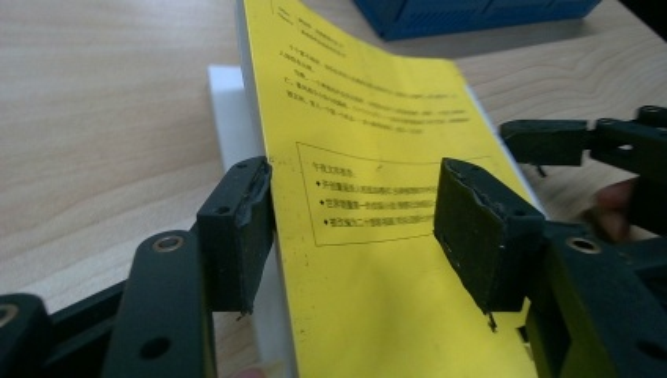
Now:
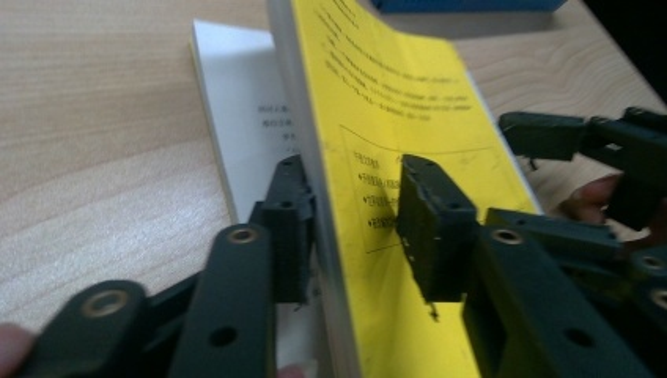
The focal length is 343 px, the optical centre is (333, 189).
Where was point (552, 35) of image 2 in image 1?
[582, 41]
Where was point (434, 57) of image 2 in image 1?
[432, 75]
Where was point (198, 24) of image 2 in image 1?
[214, 68]
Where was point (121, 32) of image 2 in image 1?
[155, 80]
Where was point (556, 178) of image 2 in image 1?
[578, 186]
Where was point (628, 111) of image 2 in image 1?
[642, 109]
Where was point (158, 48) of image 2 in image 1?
[182, 90]
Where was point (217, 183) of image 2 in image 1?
hidden
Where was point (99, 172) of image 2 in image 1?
[131, 189]
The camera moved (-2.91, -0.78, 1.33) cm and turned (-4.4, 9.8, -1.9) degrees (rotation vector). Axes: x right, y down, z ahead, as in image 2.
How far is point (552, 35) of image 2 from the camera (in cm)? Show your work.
Match in image 1: (582, 41)
Lens distortion: small
Corrected for the turn = (582, 41) rotated by (4.4, -9.8, 1.9) degrees = (513, 33)
Parallax in x = 513 - 552 = -39 px
Pixels from centre = 513 - 333 = 180 px
Depth = (focal length × move right - pixels from centre × move ahead) / parallax = (343 × (-2.91) - 180 × 1.33) / (-39) = (-998.13 - 239.4) / (-39) = -1237.53 / (-39) = 31.7 cm
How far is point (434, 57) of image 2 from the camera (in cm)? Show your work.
Match in image 1: (432, 75)
Lens distortion: small
Corrected for the turn = (432, 75) rotated by (4.4, -9.8, 1.9) degrees = (377, 52)
Parallax in x = 377 - 434 = -57 px
Pixels from centre = 377 - 333 = 44 px
Depth = (focal length × move right - pixels from centre × move ahead) / parallax = (343 × (-2.91) - 44 × 1.33) / (-57) = (-998.13 - 58.52) / (-57) = -1056.65 / (-57) = 18.5 cm
